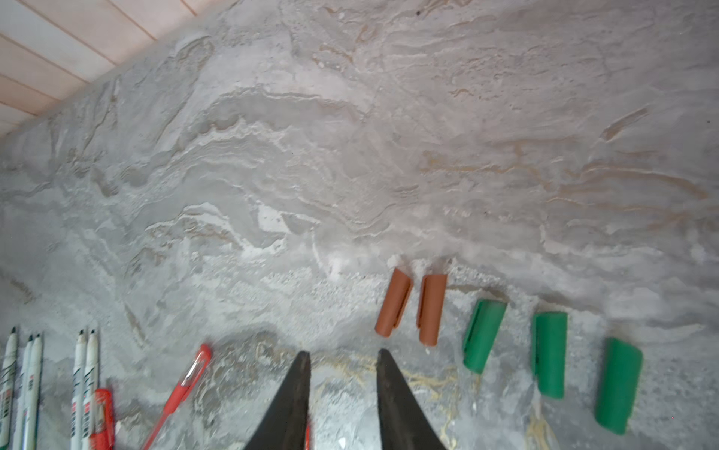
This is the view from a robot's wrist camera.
[INFO] the red pen at (178, 389) z distance from camera: 22.0 cm
[INFO] camera depth of the surface at (58, 228): 33.0 cm
[INFO] depth gap the surface at (94, 124) vs the surface at (475, 140): 15.8 cm
[INFO] depth to the surface at (216, 212): 24.2 cm
[INFO] foreground pick, the surface at (227, 187) vs the surface at (491, 118): the surface at (491, 118)
